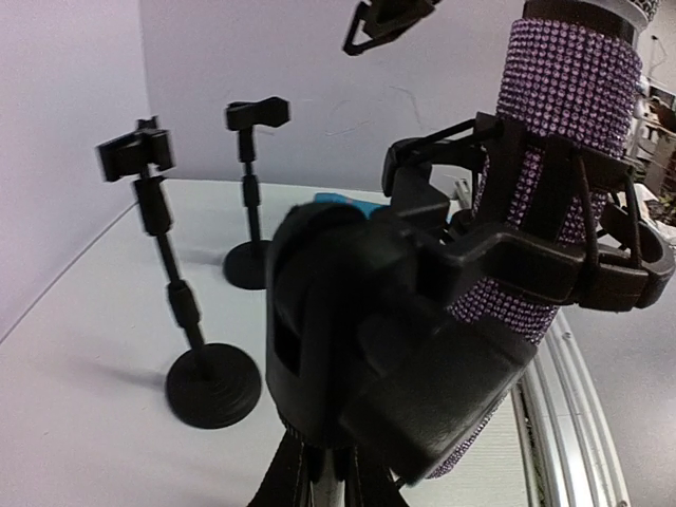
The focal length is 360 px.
Query: Which of these two is further from the camera: the mount @ (592, 265), the point at (486, 474)?
Result: point at (486, 474)
Query: How far off is the microphone @ (567, 87) from whoever took this picture, in cm?
Result: 7.4
Query: How long would a straight line from the mount @ (592, 265) to the point at (283, 14) be, in cm?
Result: 75.5
Query: So how far away from us is the point at (53, 15) in this picture, in cm?
Result: 40.3
Query: Is the point at (61, 330) more in the foreground than the point at (86, 120)? Reply YES or NO.
Result: YES
Query: Which of the two, the point at (603, 292) or the point at (283, 14), is further from the camera?
Result: point at (283, 14)
Query: Please report the distance between the lens and the point at (288, 134). Measure in cm.
Result: 78.1
